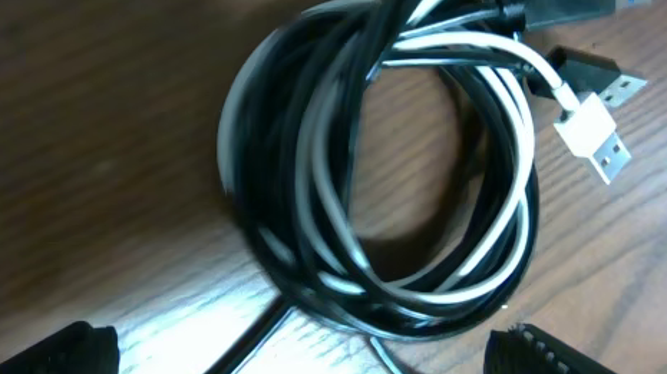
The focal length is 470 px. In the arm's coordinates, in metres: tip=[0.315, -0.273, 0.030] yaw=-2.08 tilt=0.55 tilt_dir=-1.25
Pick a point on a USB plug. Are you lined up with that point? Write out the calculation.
USB plug: pixel (585, 126)
Spot straight below the gripper: (248, 298)
Gap right in the picture ≈ 0.090 m
Gap up in the picture ≈ 0.049 m
Picture right, in the arm's axes = (cos(yaw), sin(yaw)) = (cos(-2.08), sin(-2.08)) = (-0.487, -0.873)
Picture up, in the arm's axes = (-sin(yaw), cos(yaw)) = (0.873, -0.487)
Move = gap right · picture right + gap up · picture up = 0.090 · (-0.487, -0.873) + 0.049 · (0.873, -0.487) = (-0.001, -0.102) m
Target = tip + move = (0.315, -0.273) + (-0.001, -0.102) = (0.314, -0.375) m
Length of the move = √((-0.001)² + (-0.102)²) = 0.102 m
Lined up (within 0.02 m)? 0.102 ≥ 0.02, so no
